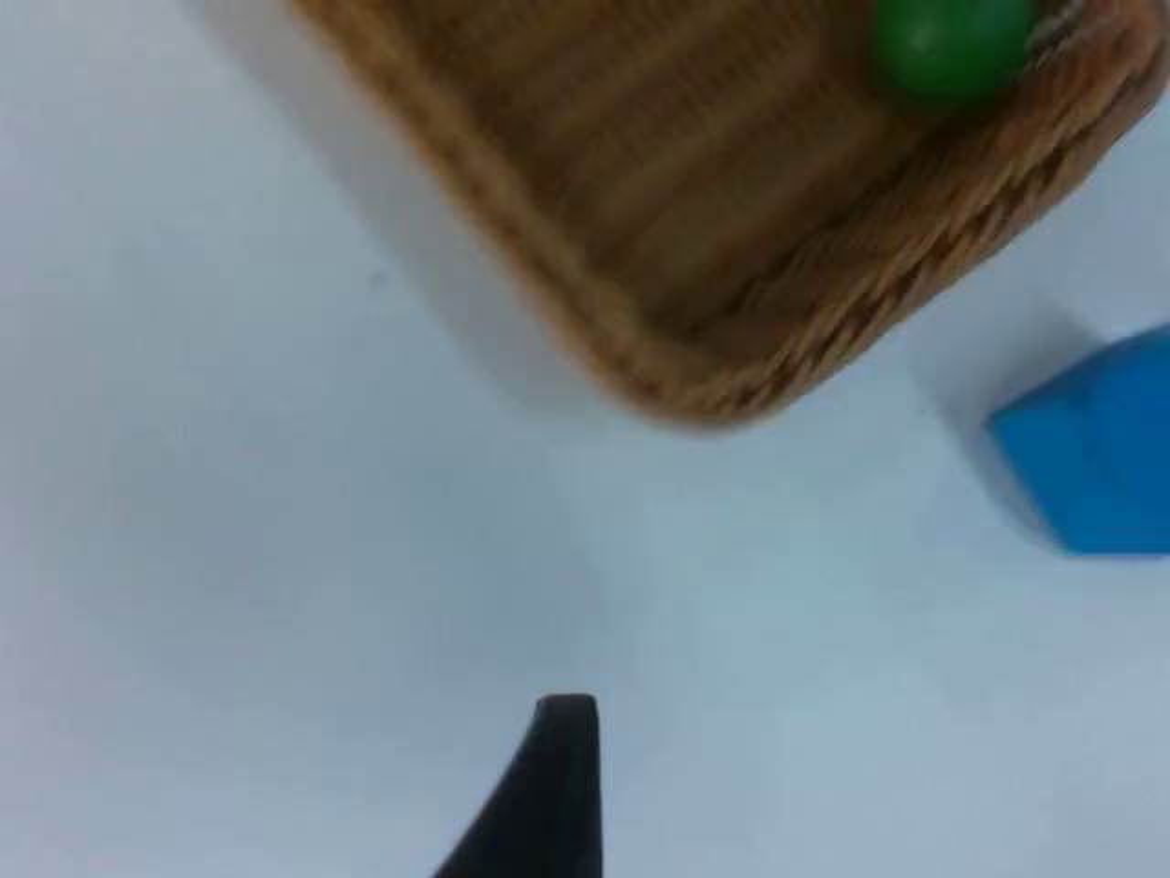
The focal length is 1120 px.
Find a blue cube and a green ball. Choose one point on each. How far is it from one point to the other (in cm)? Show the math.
Blue cube: pixel (1097, 467), depth ≈ 30.0 cm
Green ball: pixel (946, 39), depth ≈ 31.4 cm
Difference in the image plane ≈ 12.4 cm
Depth difference = 31.4 - 30.0 = 1.4 cm
Total distance = √(difference in the image plane² + depth difference²) = √(12.4² + 1.4²) = 12.5 cm
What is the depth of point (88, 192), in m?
0.328
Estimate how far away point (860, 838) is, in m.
0.321
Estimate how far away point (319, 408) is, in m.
0.325
